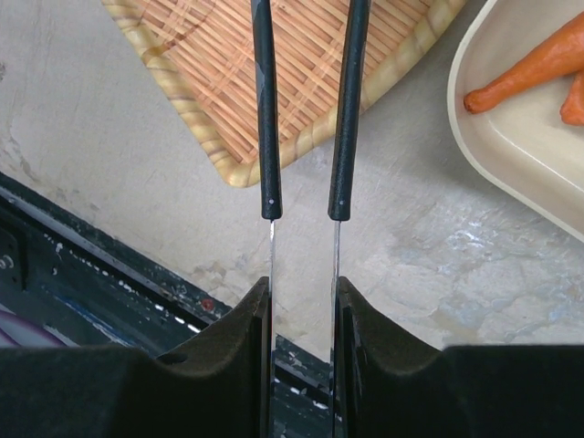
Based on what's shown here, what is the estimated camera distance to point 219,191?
25.3cm

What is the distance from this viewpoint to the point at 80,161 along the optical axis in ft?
0.984

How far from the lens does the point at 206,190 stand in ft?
0.844

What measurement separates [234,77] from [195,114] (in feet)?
0.086

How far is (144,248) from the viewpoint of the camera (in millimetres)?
306

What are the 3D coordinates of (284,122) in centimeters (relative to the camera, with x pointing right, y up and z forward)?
(-0.3, 4.4, 18.4)

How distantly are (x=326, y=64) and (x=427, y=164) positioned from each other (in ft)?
0.222

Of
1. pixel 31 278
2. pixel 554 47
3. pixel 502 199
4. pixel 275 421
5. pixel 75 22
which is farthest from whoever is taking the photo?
pixel 31 278

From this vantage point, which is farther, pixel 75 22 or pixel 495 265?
pixel 75 22

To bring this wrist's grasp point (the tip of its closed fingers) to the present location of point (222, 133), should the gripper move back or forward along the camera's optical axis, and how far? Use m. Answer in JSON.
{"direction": "forward", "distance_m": 0.045}

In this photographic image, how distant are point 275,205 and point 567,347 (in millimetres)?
92

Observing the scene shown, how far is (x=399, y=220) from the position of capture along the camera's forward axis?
20.8cm

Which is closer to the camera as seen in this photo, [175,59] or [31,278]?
[175,59]

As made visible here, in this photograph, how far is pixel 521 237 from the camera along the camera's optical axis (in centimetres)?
18.4

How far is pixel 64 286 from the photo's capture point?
36.8 cm

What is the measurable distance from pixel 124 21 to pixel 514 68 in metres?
0.173

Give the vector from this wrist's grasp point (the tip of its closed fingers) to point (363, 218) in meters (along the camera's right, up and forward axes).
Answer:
(0.035, 0.028, 0.069)

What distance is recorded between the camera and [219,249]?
0.896 ft

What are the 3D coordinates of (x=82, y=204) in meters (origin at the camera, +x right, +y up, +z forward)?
(-0.165, 0.011, 0.319)

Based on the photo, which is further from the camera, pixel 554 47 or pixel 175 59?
pixel 175 59

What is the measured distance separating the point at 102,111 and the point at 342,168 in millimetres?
218

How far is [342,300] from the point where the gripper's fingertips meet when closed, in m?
0.036

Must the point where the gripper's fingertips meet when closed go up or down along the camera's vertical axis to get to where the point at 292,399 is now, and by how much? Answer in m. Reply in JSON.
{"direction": "down", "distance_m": 0.107}

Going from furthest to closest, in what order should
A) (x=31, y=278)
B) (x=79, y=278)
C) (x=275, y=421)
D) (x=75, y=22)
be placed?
(x=31, y=278)
(x=79, y=278)
(x=275, y=421)
(x=75, y=22)

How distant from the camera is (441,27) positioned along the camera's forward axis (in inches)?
5.71

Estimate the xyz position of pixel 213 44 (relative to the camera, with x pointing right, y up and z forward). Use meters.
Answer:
(-0.038, 0.085, 0.195)

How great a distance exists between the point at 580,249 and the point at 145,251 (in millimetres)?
278
